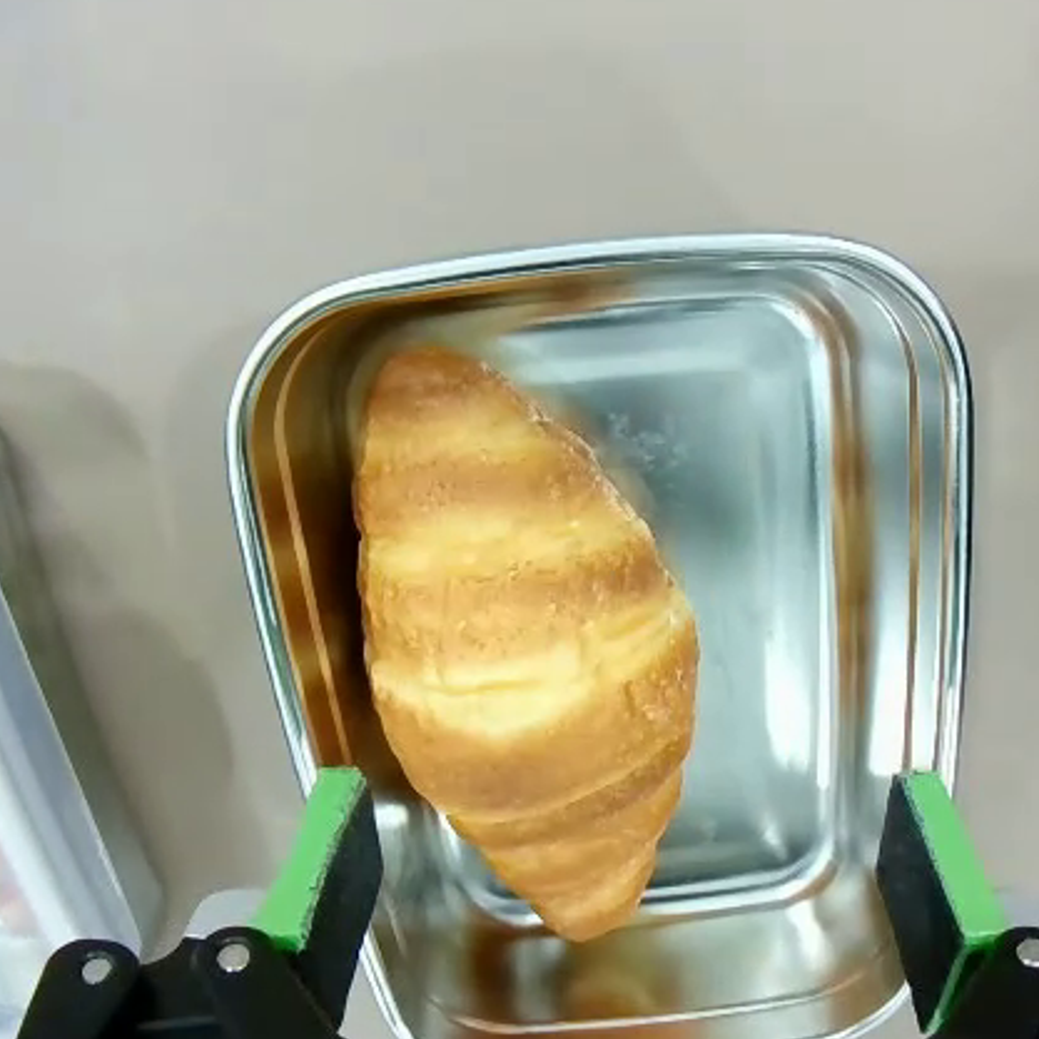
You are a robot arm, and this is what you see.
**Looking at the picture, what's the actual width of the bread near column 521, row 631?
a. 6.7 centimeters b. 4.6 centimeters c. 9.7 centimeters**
a

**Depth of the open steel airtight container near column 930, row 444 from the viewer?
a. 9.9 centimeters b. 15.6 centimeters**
b

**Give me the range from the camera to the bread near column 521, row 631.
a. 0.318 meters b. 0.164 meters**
b

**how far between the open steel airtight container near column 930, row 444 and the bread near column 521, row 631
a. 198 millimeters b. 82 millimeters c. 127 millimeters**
b

